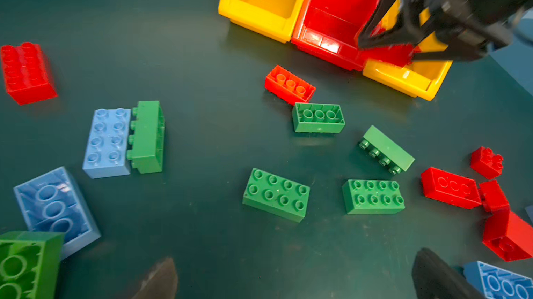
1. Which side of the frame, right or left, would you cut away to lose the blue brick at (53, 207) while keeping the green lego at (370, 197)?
Left.
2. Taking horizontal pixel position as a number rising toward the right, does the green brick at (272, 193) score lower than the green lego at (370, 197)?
Yes.
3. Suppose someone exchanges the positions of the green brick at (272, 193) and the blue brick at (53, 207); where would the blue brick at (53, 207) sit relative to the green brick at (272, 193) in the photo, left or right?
Right.
